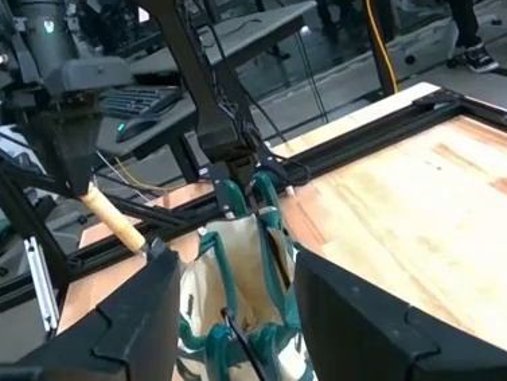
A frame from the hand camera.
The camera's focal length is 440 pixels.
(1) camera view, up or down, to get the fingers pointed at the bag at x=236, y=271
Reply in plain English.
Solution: Per the wrist feed, pointing the jaws at the bag at x=236, y=271 needs a move down.
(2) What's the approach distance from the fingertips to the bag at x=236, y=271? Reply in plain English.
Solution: The forward offset of the bag at x=236, y=271 from the gripper's fingertips along the gripper's axis is 25 centimeters.
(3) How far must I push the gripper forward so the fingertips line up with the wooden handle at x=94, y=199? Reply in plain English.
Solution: Counting only the direction the gripper points, the wooden handle at x=94, y=199 is ahead of the jaw tips by 29 centimeters.
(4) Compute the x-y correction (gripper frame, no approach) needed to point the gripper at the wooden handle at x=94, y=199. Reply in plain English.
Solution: In the gripper's own frame, pointing the fingers straight at the wooden handle at x=94, y=199 calls for a shift of 12 centimeters to the left and 10 centimeters down.
